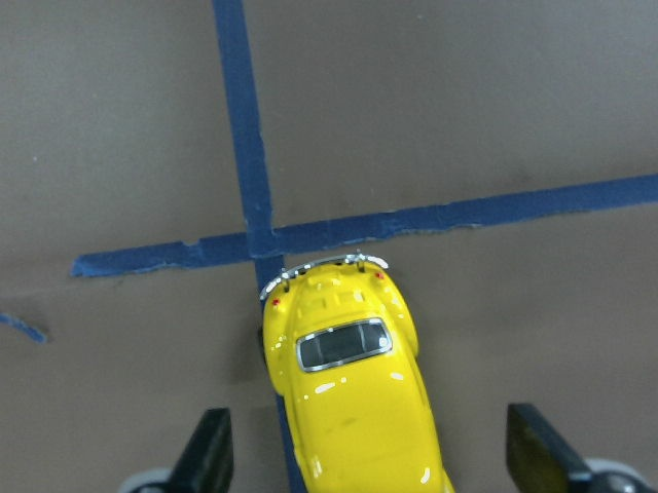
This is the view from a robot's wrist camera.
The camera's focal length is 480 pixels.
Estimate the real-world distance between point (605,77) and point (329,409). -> It comes to 5.8 inches.
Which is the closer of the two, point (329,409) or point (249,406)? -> Point (329,409).
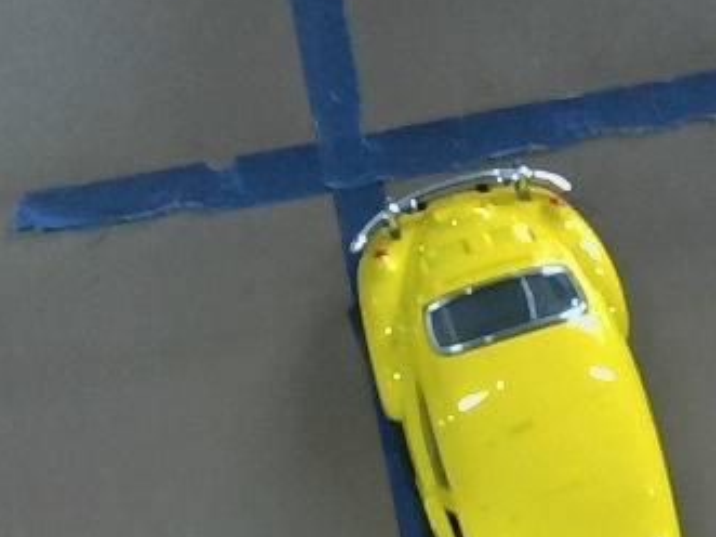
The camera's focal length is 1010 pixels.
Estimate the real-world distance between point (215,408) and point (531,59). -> It comes to 3.6 inches.
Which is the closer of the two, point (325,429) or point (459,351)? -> Point (459,351).
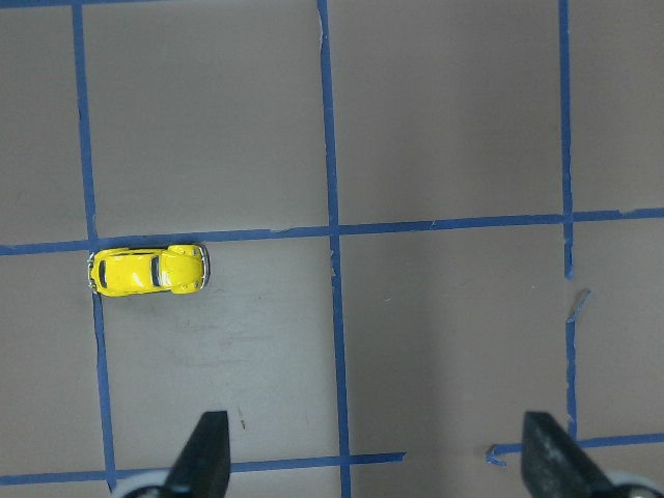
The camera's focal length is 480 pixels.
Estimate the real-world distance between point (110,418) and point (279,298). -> It comes to 8.4 inches.
